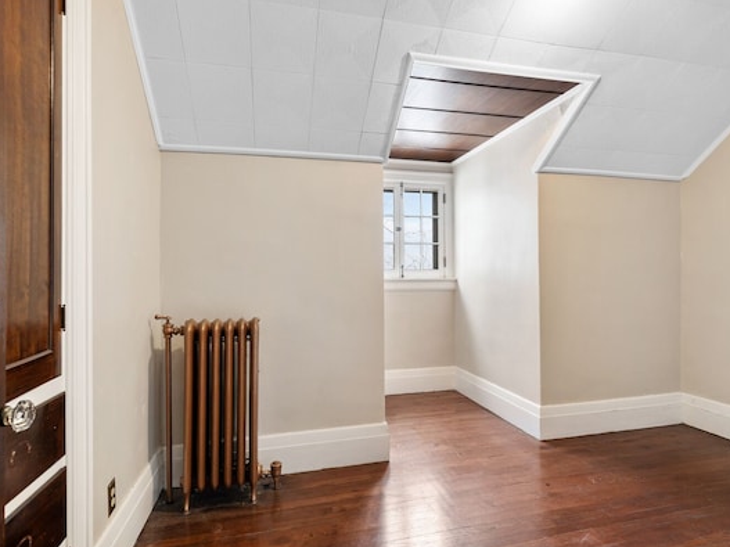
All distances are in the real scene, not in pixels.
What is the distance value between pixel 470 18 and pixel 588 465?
2.55 m

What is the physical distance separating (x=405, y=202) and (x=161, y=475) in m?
3.03

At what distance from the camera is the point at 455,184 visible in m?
4.17

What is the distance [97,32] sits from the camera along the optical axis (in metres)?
1.49

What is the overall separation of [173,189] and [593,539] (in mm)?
2698

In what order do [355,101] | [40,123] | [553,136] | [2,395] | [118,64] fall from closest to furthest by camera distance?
[2,395]
[40,123]
[118,64]
[355,101]
[553,136]

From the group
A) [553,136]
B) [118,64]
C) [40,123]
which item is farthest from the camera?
[553,136]

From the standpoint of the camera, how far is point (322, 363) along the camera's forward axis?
2.47 metres

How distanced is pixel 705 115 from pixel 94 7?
3.40m

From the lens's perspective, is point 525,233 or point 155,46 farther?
point 525,233

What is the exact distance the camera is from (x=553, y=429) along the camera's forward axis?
9.19ft

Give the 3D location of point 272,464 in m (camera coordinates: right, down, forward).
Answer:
(-0.50, 1.04, 2.22)

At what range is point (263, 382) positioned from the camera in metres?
2.41

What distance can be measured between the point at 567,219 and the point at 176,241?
2.59m

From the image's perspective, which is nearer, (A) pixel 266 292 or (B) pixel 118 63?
(B) pixel 118 63

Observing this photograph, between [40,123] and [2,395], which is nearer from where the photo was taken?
[2,395]

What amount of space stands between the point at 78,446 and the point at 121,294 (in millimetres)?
601

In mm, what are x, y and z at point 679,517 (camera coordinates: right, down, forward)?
(1492, 1156, 1856)

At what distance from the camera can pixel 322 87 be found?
213 cm

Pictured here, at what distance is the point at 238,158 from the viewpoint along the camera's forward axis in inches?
94.5

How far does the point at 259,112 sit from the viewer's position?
221cm

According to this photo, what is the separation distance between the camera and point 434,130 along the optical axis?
3.17m

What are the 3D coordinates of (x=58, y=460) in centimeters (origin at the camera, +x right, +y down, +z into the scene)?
(-92, 57, 126)
